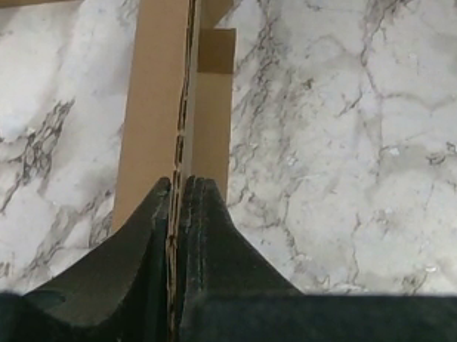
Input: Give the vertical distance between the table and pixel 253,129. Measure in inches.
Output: 0.0 inches
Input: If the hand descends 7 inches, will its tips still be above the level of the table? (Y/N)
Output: Y
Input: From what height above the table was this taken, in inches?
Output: 14.7 inches
